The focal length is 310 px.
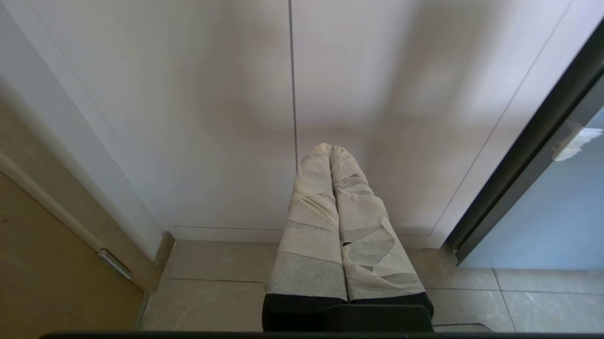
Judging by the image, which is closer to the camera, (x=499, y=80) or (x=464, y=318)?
(x=499, y=80)

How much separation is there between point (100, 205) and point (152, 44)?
0.431 metres

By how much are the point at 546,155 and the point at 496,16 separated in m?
0.355

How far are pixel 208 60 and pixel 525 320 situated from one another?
1235 millimetres

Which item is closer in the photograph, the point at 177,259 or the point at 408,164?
the point at 408,164

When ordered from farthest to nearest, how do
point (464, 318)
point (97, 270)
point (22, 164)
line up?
point (464, 318) → point (97, 270) → point (22, 164)

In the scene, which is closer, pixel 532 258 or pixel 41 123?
pixel 41 123

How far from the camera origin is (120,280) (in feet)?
2.872

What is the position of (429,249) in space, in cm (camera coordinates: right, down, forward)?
(48.6, 30.5, 117.2)

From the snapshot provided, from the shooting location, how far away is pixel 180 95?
0.663 m

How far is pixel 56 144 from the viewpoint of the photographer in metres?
0.620

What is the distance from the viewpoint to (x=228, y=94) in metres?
0.660

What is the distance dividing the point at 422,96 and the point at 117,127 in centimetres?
69.9

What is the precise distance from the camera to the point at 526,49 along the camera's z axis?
1.865 feet

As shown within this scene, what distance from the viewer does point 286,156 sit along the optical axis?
80.8cm

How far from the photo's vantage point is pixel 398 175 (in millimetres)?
851

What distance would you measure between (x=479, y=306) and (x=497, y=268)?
173mm

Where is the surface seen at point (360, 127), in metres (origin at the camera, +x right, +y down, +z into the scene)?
(0.136, -0.098, 0.726)

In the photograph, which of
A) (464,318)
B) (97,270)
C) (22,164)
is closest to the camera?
(22,164)

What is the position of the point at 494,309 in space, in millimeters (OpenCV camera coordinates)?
(650, 477, 1033)

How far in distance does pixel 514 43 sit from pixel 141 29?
2.210 ft

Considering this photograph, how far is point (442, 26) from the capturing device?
21.23 inches

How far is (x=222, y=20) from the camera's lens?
0.540m
